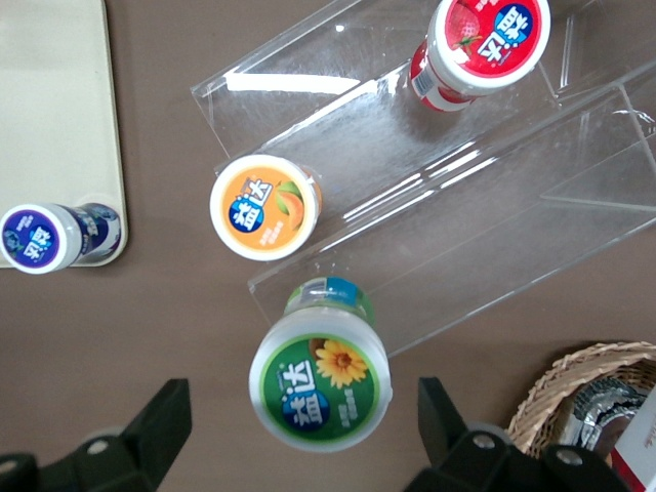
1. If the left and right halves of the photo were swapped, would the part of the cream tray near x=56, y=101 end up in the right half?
Yes.
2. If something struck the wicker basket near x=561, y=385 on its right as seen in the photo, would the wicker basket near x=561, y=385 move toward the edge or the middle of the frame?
The middle.
